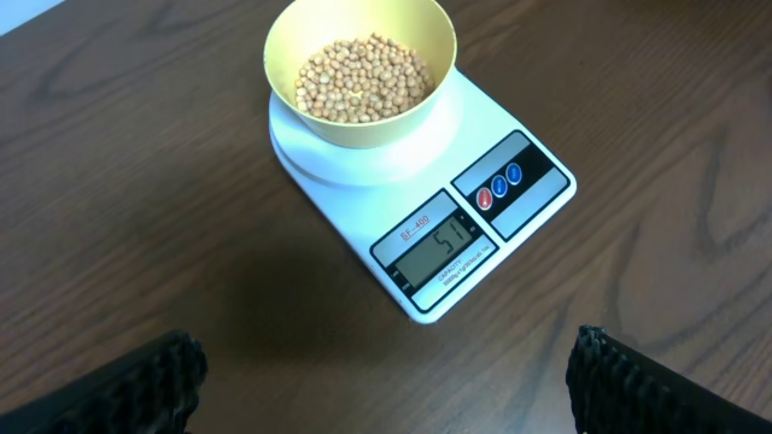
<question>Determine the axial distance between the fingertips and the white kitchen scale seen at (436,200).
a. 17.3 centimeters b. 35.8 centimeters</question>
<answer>a</answer>
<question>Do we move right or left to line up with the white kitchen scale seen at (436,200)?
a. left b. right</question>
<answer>b</answer>
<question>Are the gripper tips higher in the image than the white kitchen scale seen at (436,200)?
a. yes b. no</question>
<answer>b</answer>
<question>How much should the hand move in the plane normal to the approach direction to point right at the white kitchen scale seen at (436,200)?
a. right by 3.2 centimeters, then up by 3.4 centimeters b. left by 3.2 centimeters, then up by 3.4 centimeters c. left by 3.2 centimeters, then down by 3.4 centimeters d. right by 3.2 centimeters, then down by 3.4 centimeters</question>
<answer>d</answer>
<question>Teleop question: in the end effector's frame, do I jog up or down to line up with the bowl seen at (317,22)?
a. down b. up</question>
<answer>b</answer>
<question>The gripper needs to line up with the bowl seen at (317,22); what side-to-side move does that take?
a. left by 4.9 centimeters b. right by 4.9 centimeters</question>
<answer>a</answer>
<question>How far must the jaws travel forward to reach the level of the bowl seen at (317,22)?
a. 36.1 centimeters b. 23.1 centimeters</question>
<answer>b</answer>
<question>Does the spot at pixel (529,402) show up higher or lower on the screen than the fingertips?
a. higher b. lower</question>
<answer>b</answer>
